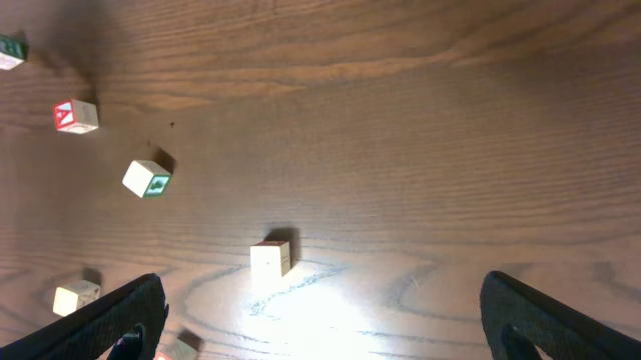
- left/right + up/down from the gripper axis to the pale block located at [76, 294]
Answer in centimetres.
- 27 centimetres left, 20 centimetres down
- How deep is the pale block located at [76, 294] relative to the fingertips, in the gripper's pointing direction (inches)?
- about 8 inches
